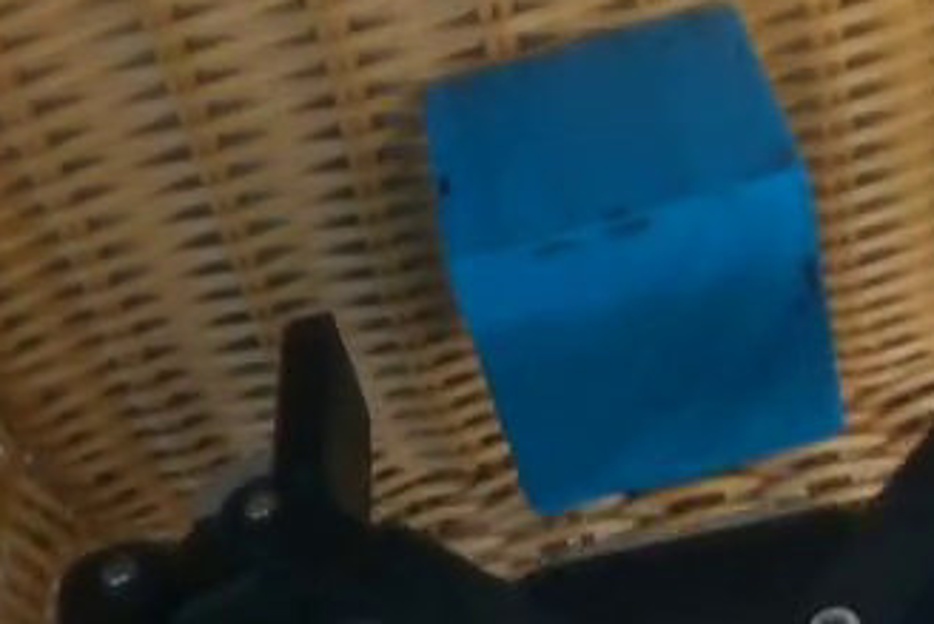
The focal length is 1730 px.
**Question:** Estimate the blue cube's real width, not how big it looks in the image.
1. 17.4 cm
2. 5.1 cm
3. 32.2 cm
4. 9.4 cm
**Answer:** 2. 5.1 cm

